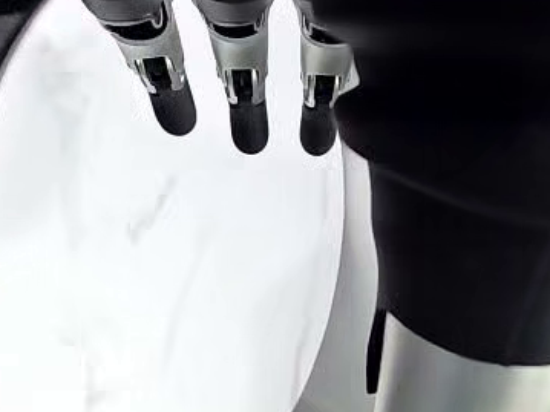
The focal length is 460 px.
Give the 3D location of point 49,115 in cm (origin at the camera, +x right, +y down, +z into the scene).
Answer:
(-14.0, -5.7, 31.5)

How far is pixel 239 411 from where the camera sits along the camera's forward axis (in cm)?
55.9

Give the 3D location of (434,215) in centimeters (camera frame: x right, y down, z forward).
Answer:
(2.4, 0.1, 6.7)

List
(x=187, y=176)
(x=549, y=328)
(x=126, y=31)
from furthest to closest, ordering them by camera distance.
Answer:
(x=187, y=176) > (x=126, y=31) > (x=549, y=328)

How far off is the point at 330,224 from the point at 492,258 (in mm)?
651

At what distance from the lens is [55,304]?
0.34 meters

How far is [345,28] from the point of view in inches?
2.58

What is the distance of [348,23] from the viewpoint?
0.210 ft

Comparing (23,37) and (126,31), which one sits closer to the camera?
(126,31)

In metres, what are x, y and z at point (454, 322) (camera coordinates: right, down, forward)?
(0.029, 0.019, 0.070)

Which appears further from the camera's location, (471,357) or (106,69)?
(106,69)

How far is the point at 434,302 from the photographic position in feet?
0.24

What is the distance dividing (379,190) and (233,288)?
46.4 cm

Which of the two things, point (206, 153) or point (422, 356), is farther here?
point (206, 153)

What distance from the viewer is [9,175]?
11.79 inches

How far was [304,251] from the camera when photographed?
2.126 ft

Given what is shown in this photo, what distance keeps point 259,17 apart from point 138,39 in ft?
0.12

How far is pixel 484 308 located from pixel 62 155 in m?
0.32

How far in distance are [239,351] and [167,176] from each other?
23.6 centimetres

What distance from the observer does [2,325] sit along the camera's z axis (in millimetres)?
304

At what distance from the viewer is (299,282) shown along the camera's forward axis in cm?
64.5

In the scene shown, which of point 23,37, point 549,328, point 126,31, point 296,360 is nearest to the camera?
point 549,328

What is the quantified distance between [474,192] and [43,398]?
35.5 centimetres
